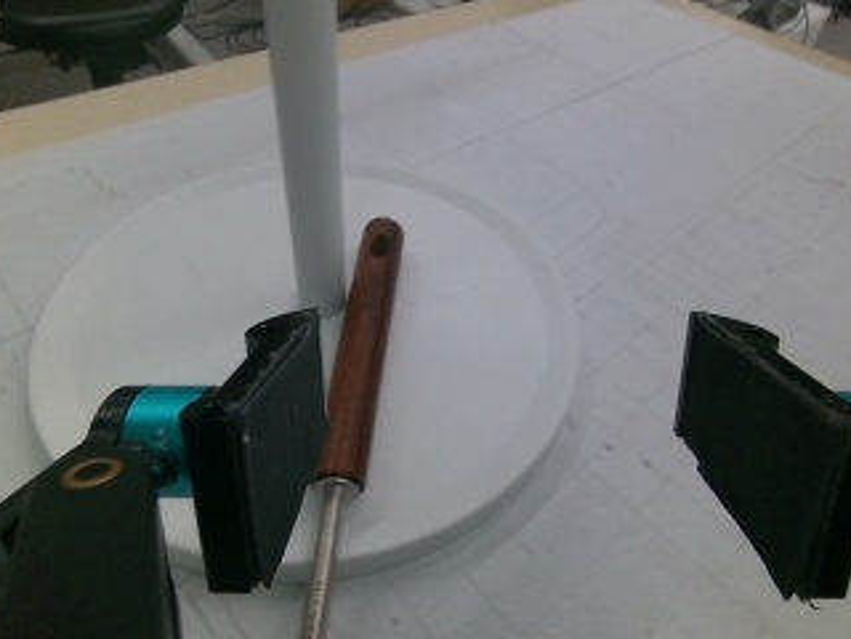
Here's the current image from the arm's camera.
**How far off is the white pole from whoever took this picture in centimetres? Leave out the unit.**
18.5

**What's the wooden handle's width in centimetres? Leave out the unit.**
1.6

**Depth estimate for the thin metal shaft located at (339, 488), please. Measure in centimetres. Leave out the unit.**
17.0

